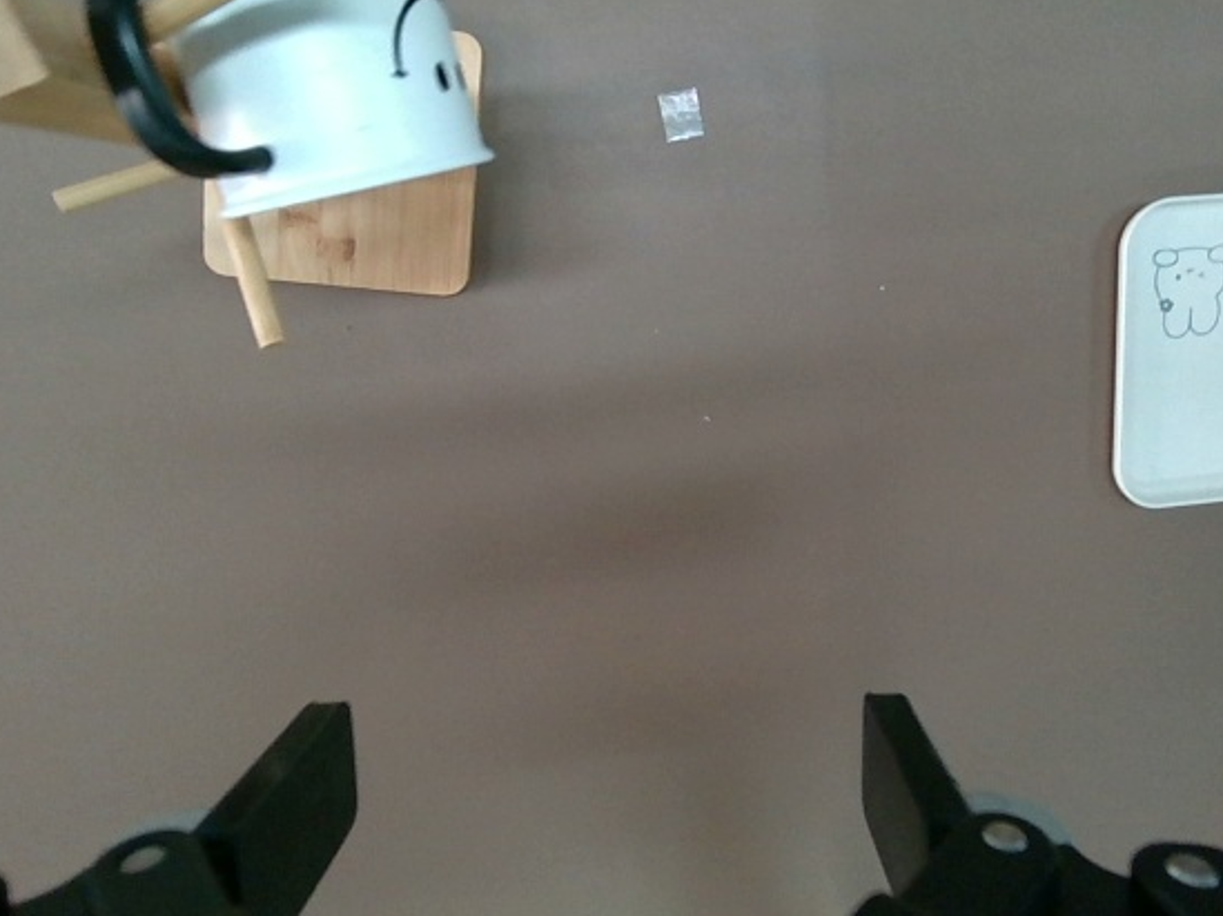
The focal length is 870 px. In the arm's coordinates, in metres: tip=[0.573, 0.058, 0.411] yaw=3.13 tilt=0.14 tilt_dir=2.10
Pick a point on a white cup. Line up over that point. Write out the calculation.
White cup: pixel (328, 90)
Spot straight below the gripper: (608, 357)
Gap right in the picture ≈ -0.078 m
Gap up in the picture ≈ 0.130 m
Picture right, in the arm's axes = (cos(yaw), sin(yaw)) = (cos(3.13), sin(3.13)) = (-1.000, 0.012)
Picture up, in the arm's axes = (-sin(yaw), cos(yaw)) = (-0.012, -1.000)
Move = gap right * picture right + gap up * picture up = -0.078 * (-1.000, 0.012) + 0.130 * (-0.012, -1.000) = (0.076, -0.131) m
Goal = tip + move = (0.573, 0.058) + (0.076, -0.131) = (0.649, -0.073) m
Distance to move = sqrt(0.076^2 + (-0.131)^2) = 0.151 m
Lined up before the move (within 0.02 m)? 0.151 >= 0.02, so no
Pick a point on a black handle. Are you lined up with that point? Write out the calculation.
Black handle: pixel (114, 14)
Spot straight below the gripper: (608, 357)
Gap right in the picture ≈ -0.121 m
Gap up in the picture ≈ 0.146 m
Picture right, in the arm's axes = (cos(yaw), sin(yaw)) = (cos(3.13), sin(3.13)) = (-1.000, 0.012)
Picture up, in the arm's axes = (-sin(yaw), cos(yaw)) = (-0.012, -1.000)
Move = gap right * picture right + gap up * picture up = -0.121 * (-1.000, 0.012) + 0.146 * (-0.012, -1.000) = (0.119, -0.147) m
Goal = tip + move = (0.573, 0.058) + (0.119, -0.147) = (0.692, -0.089) m
Distance to move = sqrt(0.119^2 + (-0.147)^2) = 0.189 m
Lined up (within 0.02 m)? 0.189 >= 0.02, so no
